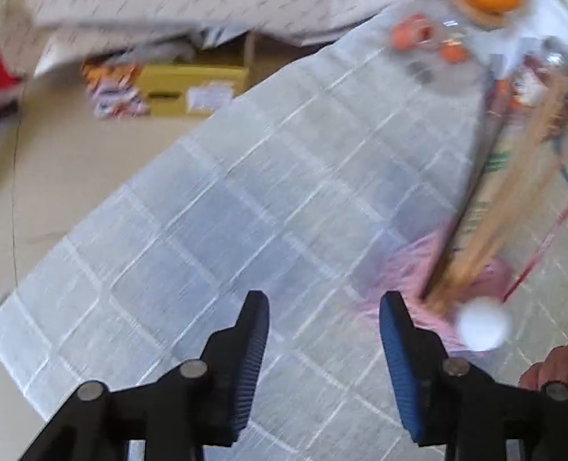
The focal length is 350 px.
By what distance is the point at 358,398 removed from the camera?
0.278 m

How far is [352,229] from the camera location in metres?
0.320

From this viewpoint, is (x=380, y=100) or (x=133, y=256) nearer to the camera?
(x=133, y=256)

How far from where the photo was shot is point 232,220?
299mm

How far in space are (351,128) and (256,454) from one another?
324 mm

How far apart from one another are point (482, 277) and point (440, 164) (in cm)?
16.0

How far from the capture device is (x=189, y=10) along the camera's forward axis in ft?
1.438

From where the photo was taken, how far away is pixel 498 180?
0.632 feet

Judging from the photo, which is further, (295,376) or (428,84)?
(428,84)

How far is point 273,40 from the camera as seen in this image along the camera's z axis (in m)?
0.635

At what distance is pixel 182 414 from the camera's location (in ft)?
0.216

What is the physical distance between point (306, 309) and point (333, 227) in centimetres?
7.8

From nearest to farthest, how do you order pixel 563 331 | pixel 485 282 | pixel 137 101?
pixel 485 282
pixel 563 331
pixel 137 101

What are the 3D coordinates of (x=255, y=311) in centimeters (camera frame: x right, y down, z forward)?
(-0.9, 2.5, 10.9)

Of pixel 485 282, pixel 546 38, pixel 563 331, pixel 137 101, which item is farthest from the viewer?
pixel 137 101

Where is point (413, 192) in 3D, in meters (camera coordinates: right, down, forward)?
(0.133, -0.039, 0.346)

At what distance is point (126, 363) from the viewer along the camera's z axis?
24.8 cm

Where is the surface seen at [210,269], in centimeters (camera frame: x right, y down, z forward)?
(-6.1, 3.2, 28.4)

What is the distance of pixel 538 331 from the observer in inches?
13.14

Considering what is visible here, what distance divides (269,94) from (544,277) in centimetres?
40.2

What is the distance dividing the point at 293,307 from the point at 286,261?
0.131 feet

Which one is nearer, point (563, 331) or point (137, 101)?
point (563, 331)

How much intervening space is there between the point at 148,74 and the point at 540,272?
61.6 centimetres
